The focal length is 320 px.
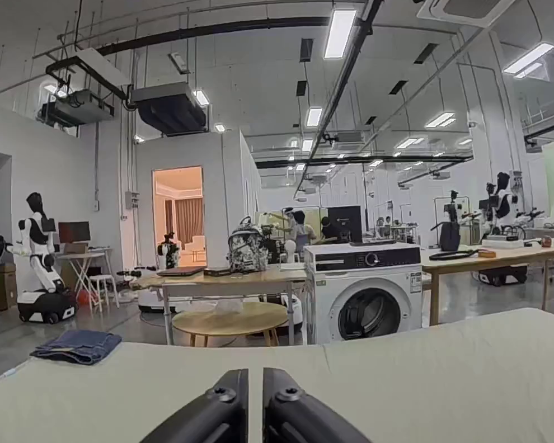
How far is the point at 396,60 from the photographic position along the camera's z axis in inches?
298.76

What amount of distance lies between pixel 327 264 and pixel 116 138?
582.6 cm

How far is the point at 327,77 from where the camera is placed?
8386mm

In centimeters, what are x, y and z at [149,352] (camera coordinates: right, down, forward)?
(-44.9, 46.6, 100.9)

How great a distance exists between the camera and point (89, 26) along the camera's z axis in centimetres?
464.0

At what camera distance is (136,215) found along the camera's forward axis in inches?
252.17

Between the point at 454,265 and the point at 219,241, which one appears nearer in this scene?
the point at 454,265

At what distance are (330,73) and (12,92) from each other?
8025 mm

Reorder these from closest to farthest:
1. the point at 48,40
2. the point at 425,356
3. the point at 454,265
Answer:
1. the point at 425,356
2. the point at 454,265
3. the point at 48,40

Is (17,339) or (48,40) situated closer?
(17,339)

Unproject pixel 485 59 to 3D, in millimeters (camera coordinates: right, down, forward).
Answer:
(4821, -3703, 5726)

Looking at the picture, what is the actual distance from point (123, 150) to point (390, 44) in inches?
263.05

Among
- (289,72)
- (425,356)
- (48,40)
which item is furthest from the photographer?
(289,72)

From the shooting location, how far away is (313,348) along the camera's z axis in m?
1.055

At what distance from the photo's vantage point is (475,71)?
579.3cm

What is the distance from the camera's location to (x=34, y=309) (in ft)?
9.285

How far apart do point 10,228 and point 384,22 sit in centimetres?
813.0

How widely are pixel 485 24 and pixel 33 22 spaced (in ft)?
24.884

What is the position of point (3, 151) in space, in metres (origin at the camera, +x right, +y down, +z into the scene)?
(-4.114, -1.114, 3.573)

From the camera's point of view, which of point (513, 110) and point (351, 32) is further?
point (513, 110)

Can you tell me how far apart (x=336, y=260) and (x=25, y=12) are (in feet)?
22.602

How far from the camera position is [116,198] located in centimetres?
576.9

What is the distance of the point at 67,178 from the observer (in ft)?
16.854
